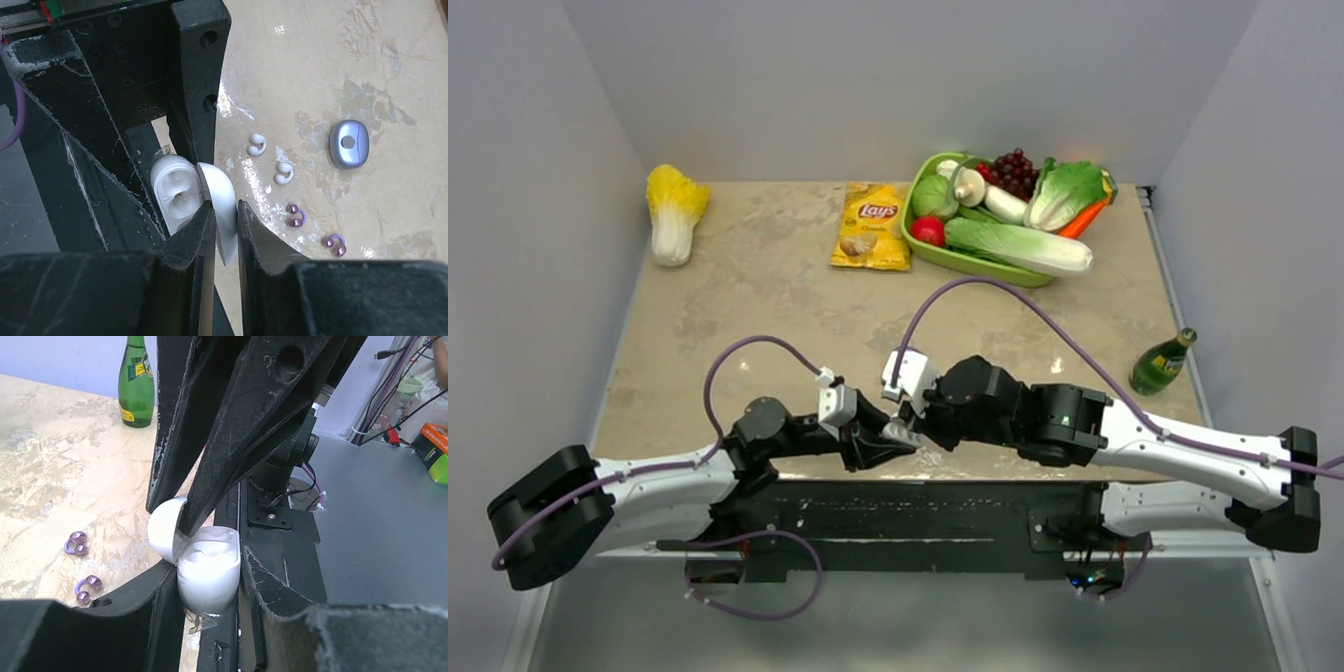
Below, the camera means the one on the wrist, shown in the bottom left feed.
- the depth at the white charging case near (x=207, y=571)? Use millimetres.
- About 96 millimetres.
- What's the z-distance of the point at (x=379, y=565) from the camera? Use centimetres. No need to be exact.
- About 40 centimetres.
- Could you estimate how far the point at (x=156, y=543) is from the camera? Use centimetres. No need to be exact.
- About 10 centimetres.
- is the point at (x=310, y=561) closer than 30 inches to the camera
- Yes.
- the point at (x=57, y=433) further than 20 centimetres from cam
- Yes.
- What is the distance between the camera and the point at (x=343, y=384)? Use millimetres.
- About 629 millimetres.
